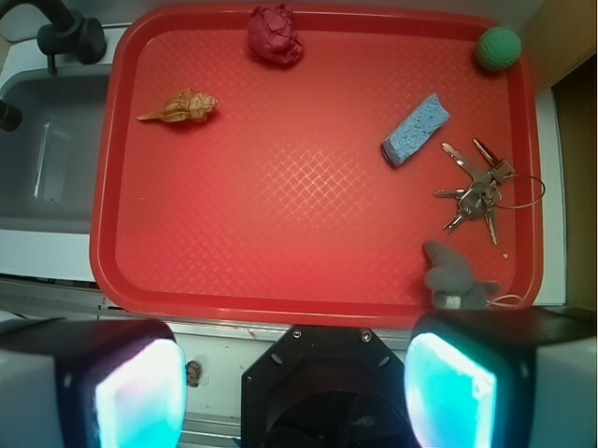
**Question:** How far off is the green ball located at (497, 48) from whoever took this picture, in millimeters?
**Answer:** 283 millimeters

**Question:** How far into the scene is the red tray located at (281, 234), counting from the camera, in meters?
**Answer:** 0.299 meters

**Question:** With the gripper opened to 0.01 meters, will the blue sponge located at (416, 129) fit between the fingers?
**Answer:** No

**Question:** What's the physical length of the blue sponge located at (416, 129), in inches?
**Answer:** 3.0 inches

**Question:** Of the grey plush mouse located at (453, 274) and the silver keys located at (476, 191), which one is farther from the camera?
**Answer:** The silver keys

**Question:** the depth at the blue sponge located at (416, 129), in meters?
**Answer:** 0.284 meters

